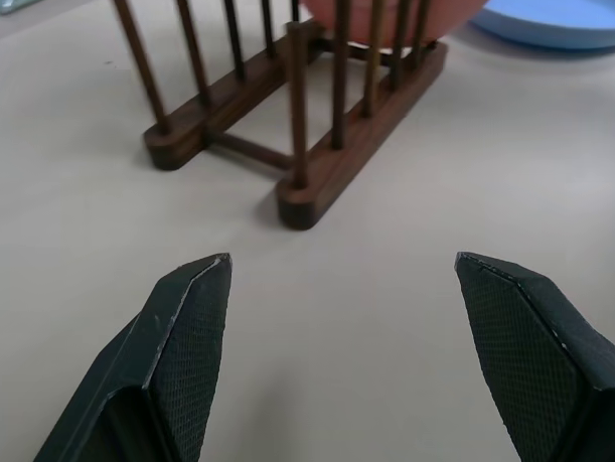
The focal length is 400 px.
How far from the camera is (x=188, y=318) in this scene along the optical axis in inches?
2.88

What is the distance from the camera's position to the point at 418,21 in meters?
0.25

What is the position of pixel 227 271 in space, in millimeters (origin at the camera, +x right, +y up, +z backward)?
(-21, -10, -104)

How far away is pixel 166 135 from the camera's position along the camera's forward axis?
0.737ft

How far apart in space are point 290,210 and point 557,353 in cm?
13.9

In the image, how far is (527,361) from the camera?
71 mm

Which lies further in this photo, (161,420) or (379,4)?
(379,4)

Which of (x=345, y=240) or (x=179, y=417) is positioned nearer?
(x=179, y=417)

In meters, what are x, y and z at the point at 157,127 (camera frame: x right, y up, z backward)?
(-0.085, 0.059, -0.223)

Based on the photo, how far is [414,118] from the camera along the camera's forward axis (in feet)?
0.87

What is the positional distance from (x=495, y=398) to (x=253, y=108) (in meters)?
0.24

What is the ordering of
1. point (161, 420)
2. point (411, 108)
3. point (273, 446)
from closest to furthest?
1. point (161, 420)
2. point (273, 446)
3. point (411, 108)

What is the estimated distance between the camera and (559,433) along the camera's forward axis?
63 mm

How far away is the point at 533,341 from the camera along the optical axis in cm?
6.9

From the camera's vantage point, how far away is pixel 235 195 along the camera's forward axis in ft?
0.71

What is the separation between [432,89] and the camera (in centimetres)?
28.8

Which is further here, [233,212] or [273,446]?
[233,212]

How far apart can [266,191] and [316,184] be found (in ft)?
0.12

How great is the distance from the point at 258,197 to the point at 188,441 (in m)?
0.16

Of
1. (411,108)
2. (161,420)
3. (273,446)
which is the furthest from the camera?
(411,108)

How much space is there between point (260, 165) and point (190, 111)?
5.6 cm

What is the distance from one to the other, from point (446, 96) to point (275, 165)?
0.15m

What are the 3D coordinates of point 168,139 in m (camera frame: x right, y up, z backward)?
(-0.078, 0.051, -0.222)
